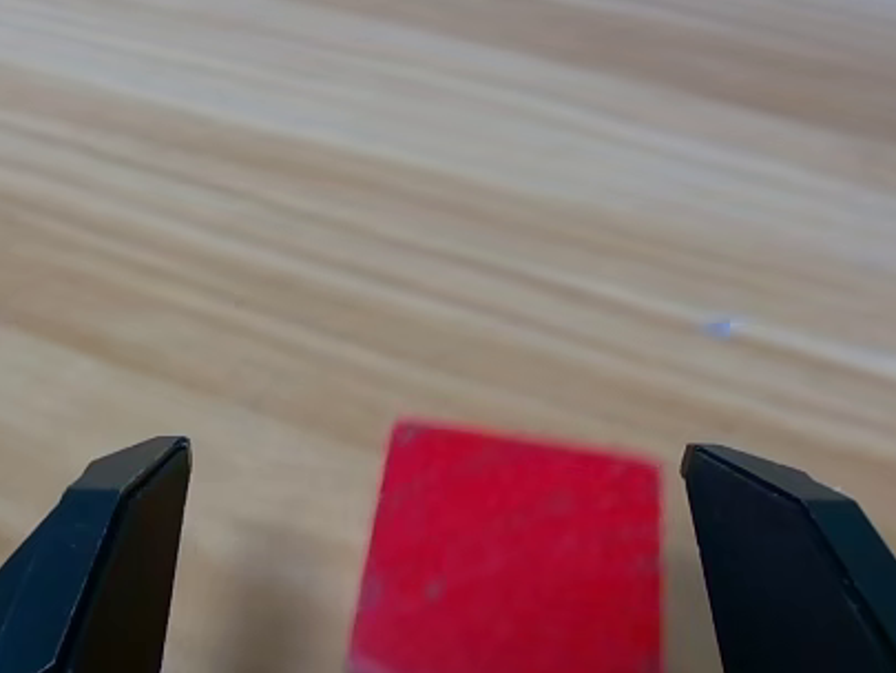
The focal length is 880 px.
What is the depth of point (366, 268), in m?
0.202
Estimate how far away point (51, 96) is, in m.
0.246
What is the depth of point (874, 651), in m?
0.082
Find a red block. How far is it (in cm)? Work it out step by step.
Pixel: (514, 576)
Edges: (362, 582), (661, 630)
Size in pixels = sqrt((661 - 362)^2 + (630 - 582)^2) = 303 px
Physical size ≈ 3.9 cm
Distance from the camera = focal length * physical size / size in pixels = 880 * 3.9 / 303 = 11.3 cm
